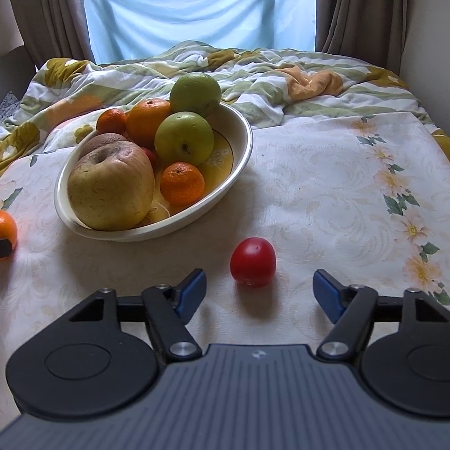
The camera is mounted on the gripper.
Using the bowl at <226, 120> as the baseline, is the red fruit at <253, 258> closer to the camera or farther from it? Answer: closer
Regarding the picture, is the bowl at <226, 120> down or up from the red fruit at <253, 258>? Answer: up
Is the red fruit at <253, 258> skinnier than 0.46 inches? Answer: nope
